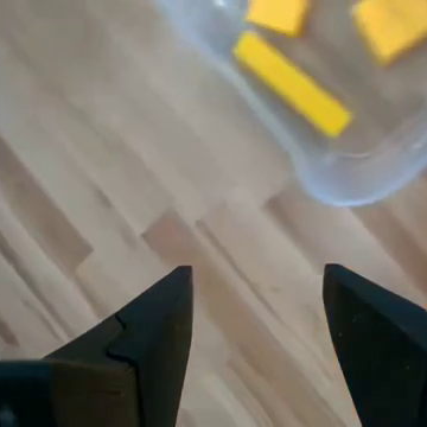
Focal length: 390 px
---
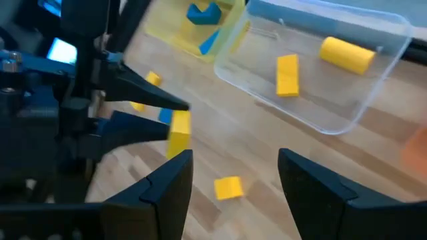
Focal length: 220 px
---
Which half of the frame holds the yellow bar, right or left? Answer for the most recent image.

Right

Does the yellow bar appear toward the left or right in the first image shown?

Right

